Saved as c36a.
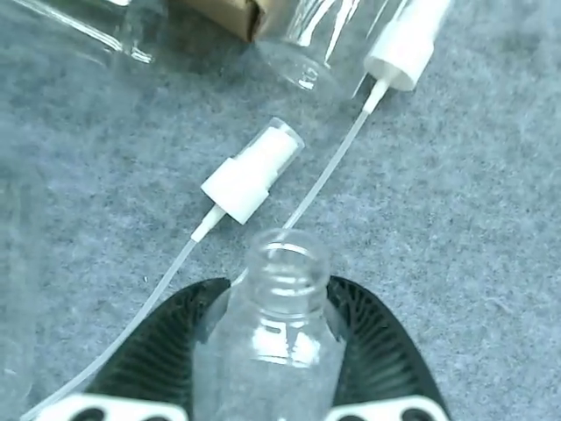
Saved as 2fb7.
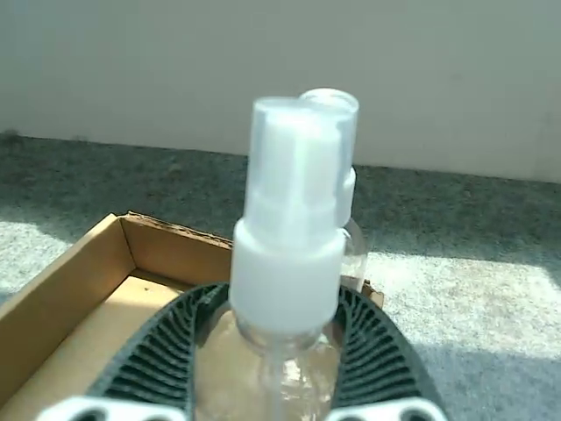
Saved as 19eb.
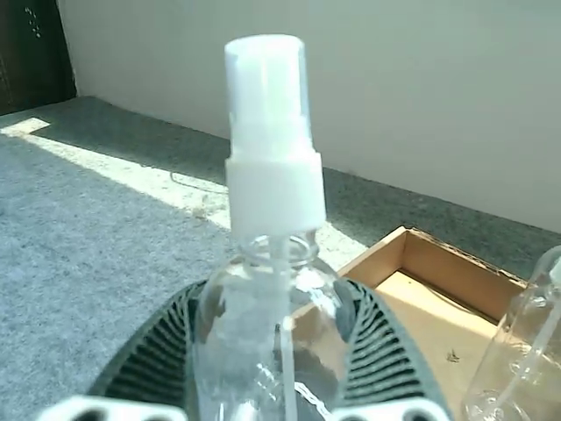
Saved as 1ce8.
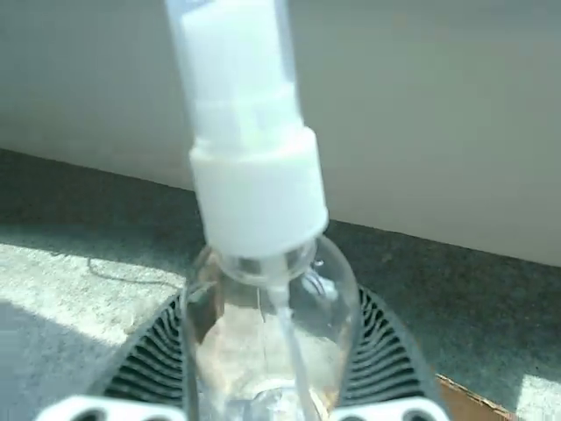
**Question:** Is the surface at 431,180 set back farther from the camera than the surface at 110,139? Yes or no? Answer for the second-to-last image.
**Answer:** No

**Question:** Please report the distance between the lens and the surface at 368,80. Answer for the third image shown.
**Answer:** About 43.4 centimetres

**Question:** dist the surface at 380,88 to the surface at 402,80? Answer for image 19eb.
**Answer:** About 2.5 centimetres

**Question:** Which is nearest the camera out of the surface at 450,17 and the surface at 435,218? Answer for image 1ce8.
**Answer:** The surface at 450,17

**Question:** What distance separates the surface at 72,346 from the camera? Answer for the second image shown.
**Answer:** About 19.8 centimetres

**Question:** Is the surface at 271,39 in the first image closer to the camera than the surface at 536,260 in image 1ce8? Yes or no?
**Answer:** Yes

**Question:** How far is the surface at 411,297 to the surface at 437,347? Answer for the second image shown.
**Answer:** About 3.4 centimetres

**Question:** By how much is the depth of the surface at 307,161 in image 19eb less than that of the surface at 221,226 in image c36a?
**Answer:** 8.3 centimetres

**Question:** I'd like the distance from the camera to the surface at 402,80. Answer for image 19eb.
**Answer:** About 41.7 centimetres

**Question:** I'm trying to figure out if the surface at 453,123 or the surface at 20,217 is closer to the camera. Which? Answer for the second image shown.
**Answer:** The surface at 20,217

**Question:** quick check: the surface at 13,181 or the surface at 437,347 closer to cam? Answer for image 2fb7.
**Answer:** The surface at 437,347

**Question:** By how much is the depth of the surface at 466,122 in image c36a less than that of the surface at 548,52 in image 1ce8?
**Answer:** 6.4 centimetres

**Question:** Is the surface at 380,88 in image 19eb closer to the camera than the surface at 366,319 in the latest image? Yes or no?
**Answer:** No

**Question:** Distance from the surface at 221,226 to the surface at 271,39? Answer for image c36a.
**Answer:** About 7.9 centimetres

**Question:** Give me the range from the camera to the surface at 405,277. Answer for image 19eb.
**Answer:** About 33.4 centimetres

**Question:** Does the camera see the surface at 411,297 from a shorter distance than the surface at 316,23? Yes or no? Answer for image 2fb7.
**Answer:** Yes

